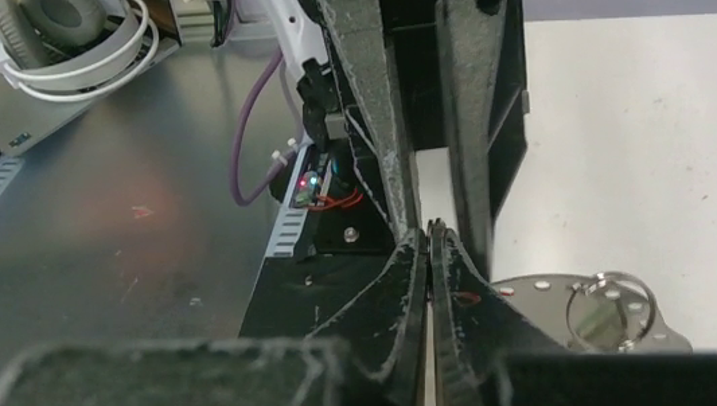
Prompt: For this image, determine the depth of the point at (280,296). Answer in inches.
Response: 20 inches from the camera.

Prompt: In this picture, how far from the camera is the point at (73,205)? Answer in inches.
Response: Maybe 26 inches.

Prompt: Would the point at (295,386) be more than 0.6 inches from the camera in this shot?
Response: Yes.

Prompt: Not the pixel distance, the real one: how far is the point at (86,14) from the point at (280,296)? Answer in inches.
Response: Close to 20 inches.

